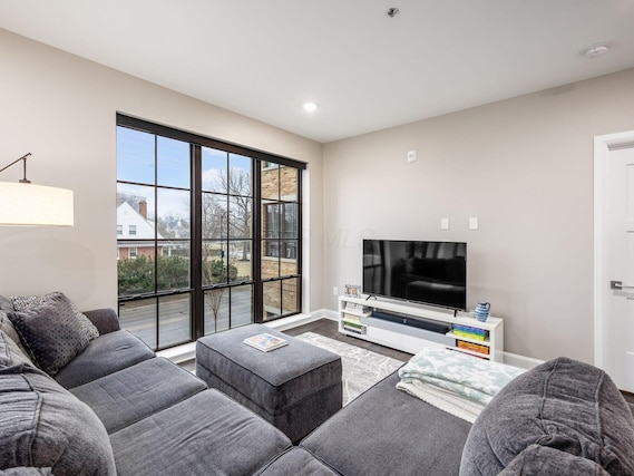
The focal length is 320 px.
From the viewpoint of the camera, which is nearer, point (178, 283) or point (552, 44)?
point (552, 44)

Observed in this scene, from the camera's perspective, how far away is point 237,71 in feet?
8.50

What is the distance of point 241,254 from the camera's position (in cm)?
374

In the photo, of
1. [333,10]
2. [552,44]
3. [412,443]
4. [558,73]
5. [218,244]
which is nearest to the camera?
[412,443]

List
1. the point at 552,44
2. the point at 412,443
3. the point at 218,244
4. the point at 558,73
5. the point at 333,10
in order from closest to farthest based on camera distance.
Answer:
the point at 412,443 → the point at 333,10 → the point at 552,44 → the point at 558,73 → the point at 218,244

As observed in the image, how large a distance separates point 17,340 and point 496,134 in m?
4.08

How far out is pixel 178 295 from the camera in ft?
10.2

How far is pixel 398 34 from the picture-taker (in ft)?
7.03

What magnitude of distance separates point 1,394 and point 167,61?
2459mm

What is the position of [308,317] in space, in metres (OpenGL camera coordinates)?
(-0.14, -1.12, -4.45)

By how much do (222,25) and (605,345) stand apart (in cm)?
385

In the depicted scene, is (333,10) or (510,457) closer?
(510,457)

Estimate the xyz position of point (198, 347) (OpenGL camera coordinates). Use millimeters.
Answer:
(-903, -830, -2355)

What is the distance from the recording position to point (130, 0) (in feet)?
5.83

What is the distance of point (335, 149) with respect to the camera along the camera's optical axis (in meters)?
4.57

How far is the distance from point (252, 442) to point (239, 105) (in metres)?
3.04

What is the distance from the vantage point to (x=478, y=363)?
1.78 metres

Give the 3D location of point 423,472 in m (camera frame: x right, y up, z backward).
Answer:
(0.37, -0.81, -1.11)

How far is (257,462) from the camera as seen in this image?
1.13 m

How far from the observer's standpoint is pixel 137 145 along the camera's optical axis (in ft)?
9.30

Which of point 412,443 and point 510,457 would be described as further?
point 412,443

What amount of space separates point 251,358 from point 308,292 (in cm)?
249

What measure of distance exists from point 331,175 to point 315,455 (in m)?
3.86
